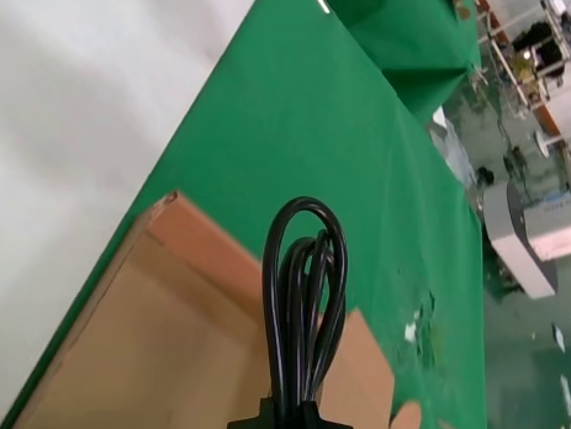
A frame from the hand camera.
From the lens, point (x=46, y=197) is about 0.306 m away.
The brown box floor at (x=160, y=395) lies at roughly 0.322 m from the camera.
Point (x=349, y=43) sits 0.769 m from the camera.
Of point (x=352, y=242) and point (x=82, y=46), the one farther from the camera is point (x=352, y=242).
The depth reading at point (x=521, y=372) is 2.895 m.
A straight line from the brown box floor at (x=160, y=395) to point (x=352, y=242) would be 0.316 m long.
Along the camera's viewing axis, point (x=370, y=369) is 0.466 m out.
